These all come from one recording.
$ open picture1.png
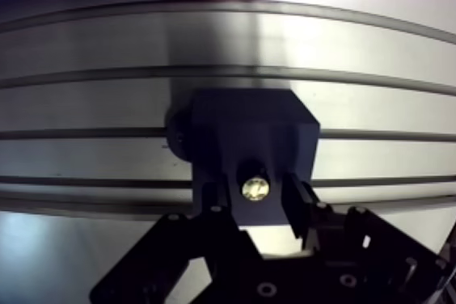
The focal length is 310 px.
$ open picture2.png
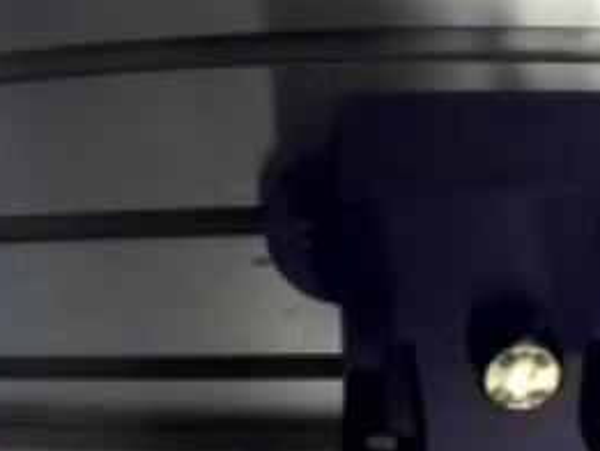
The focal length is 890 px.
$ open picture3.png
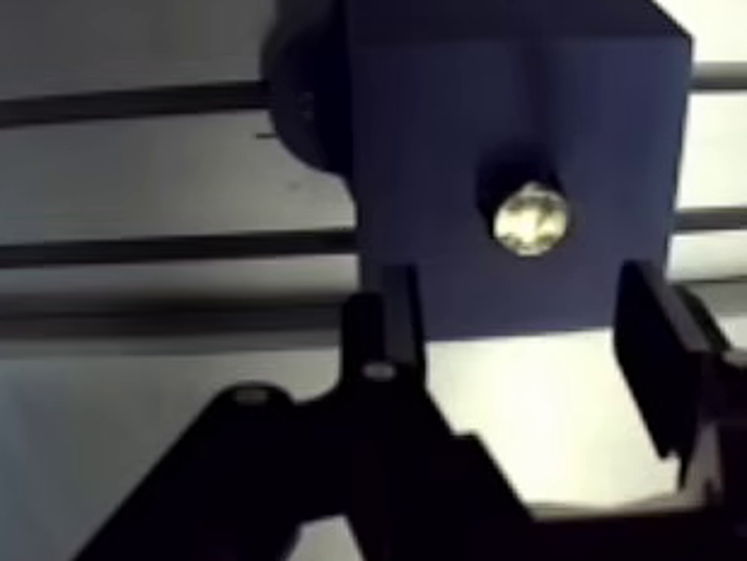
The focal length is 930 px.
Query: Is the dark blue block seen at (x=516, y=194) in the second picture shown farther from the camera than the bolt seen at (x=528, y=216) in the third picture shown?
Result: no
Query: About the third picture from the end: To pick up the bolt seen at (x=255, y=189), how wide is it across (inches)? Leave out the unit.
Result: 0.6
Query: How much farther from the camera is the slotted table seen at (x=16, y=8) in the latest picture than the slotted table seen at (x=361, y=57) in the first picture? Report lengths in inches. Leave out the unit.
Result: 1.4
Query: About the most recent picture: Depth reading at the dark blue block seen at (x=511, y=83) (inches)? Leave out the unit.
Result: 7.5
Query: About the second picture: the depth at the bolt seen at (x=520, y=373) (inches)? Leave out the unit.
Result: 7.0
